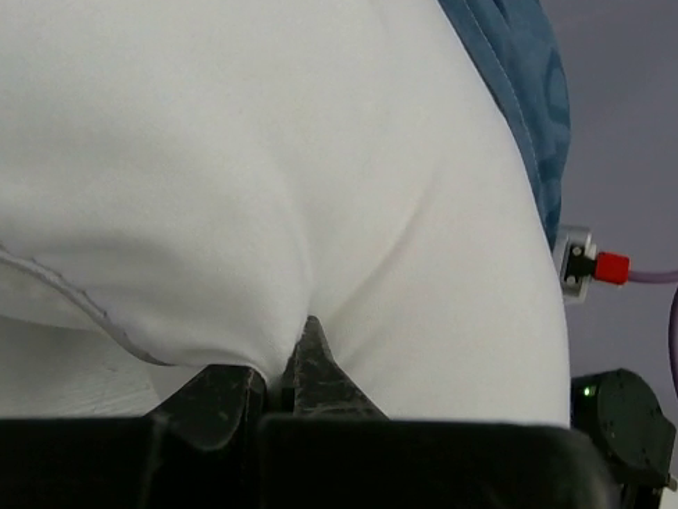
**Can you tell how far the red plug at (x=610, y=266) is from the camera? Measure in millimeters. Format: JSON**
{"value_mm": 360}

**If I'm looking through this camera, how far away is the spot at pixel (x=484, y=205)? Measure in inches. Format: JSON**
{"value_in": 7.0}

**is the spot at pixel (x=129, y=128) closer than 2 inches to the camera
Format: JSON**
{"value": false}

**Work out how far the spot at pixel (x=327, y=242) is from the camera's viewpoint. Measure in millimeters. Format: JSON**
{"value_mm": 138}

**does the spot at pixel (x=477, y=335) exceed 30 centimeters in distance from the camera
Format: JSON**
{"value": false}

